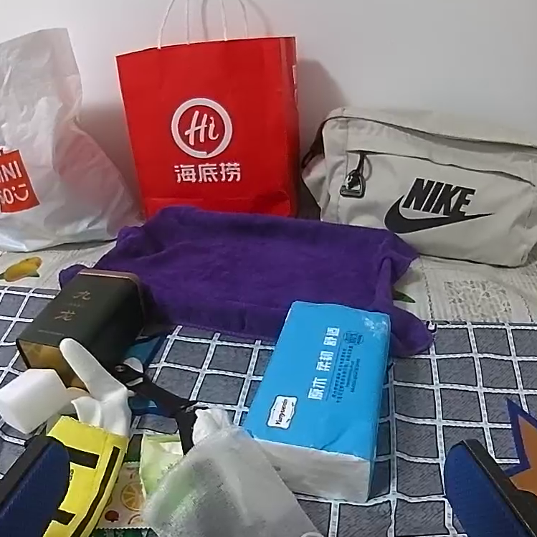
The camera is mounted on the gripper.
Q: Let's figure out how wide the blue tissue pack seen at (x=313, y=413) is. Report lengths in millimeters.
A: Maybe 86 mm.
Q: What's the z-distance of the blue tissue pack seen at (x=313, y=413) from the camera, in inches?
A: Around 11.2 in.
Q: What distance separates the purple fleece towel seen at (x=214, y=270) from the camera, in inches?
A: The purple fleece towel seen at (x=214, y=270) sits about 21.3 in away.
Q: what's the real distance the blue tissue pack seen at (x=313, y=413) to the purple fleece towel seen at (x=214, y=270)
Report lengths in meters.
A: About 0.296 m.
